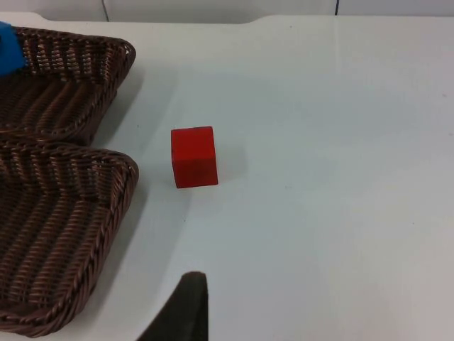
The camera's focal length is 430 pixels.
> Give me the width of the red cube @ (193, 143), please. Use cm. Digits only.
4.7
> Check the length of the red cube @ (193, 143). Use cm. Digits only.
6.7
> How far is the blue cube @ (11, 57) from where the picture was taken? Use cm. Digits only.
51.5
